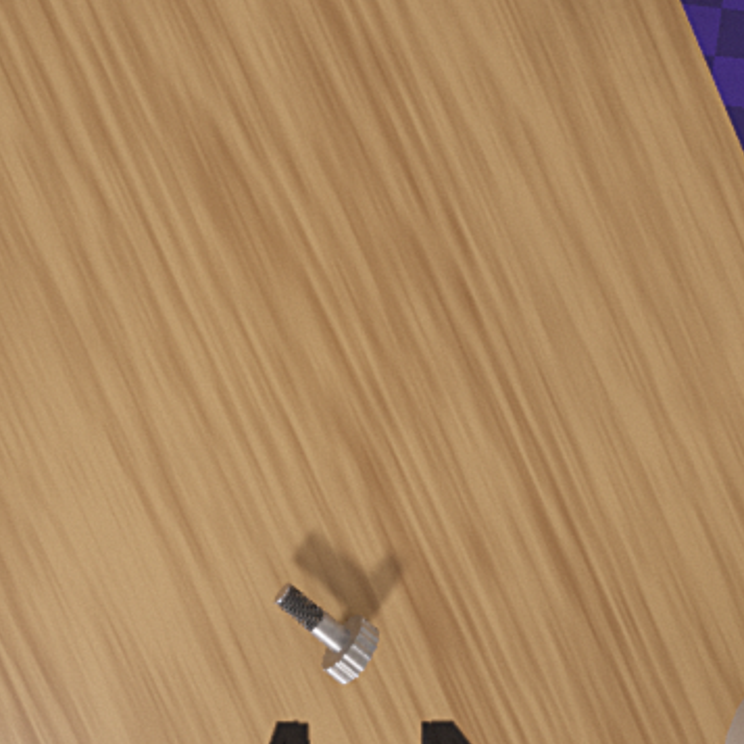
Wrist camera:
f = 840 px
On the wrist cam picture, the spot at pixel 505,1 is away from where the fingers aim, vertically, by 11.9 cm up.
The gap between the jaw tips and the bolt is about 7.9 cm.
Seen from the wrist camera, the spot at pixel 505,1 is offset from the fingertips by 3.9 cm right.
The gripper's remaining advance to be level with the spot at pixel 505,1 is 8.5 cm.
